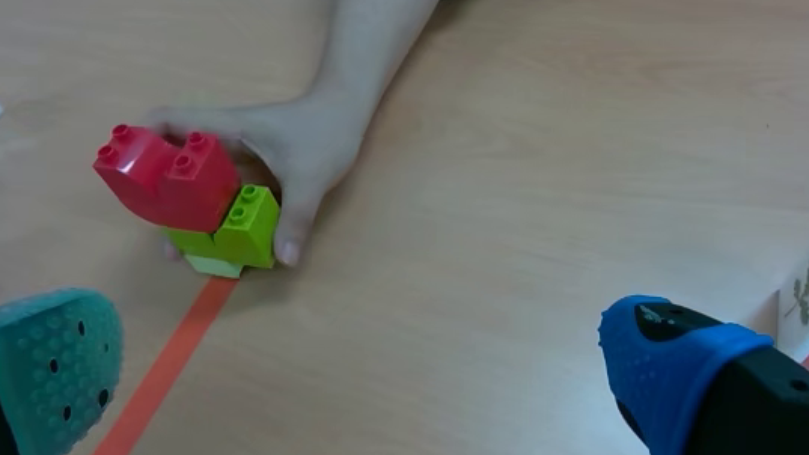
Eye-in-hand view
<question>To grasp the green brick at (246,237), what opening width is needed?
1. 2.0 cm 2. 3.0 cm 3. 1.4 cm 4. 0.9 cm</question>
<answer>2. 3.0 cm</answer>
<question>Okay, and how long is the green brick at (246,237)?
1. 4.8 cm 2. 9.4 cm 3. 18.4 cm</question>
<answer>1. 4.8 cm</answer>
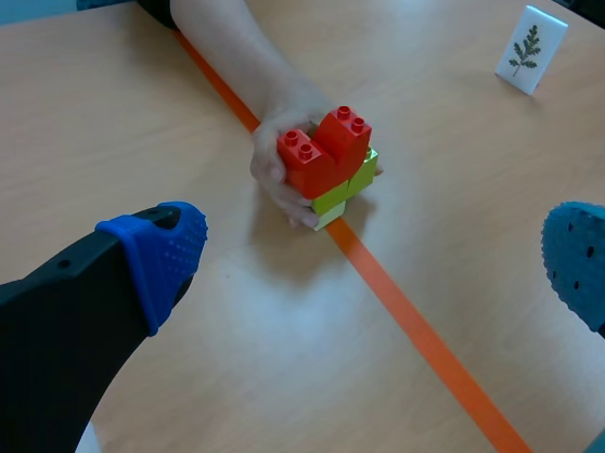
<question>To grasp the small red block at (311,168), what opening width is needed?
1. 3.3 cm 2. 5.6 cm</question>
<answer>2. 5.6 cm</answer>
